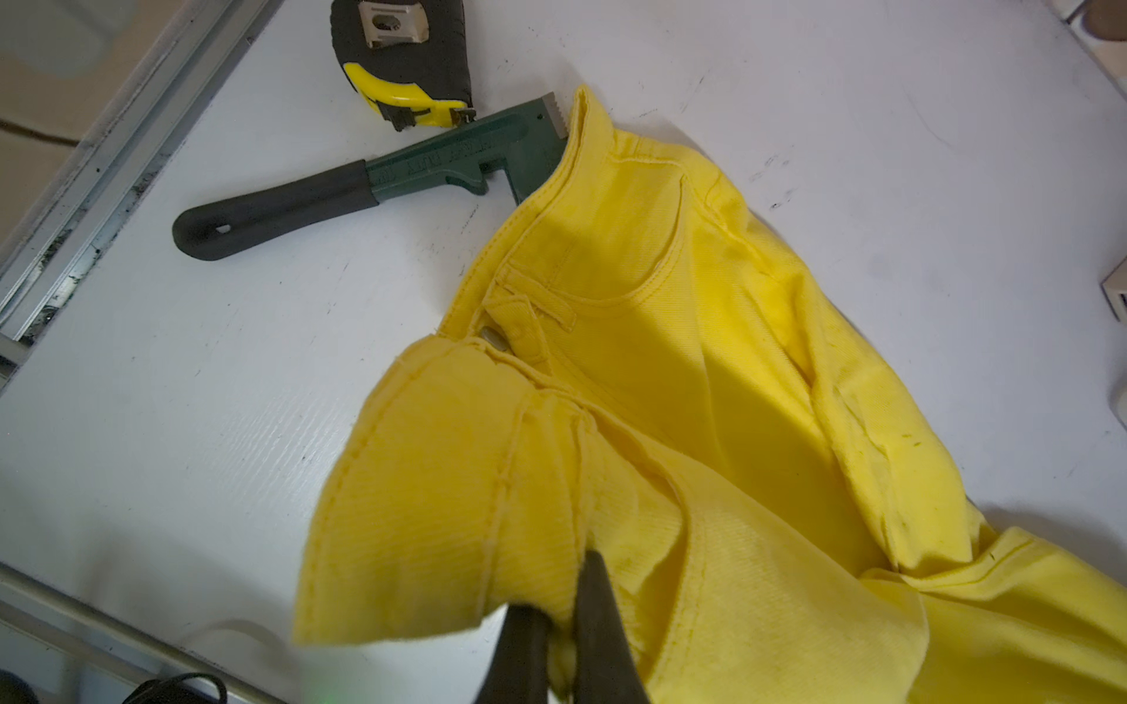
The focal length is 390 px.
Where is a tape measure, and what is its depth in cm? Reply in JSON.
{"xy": [397, 45], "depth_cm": 20.5}
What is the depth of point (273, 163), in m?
0.224
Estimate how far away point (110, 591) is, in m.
0.218
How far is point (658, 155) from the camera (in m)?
0.252
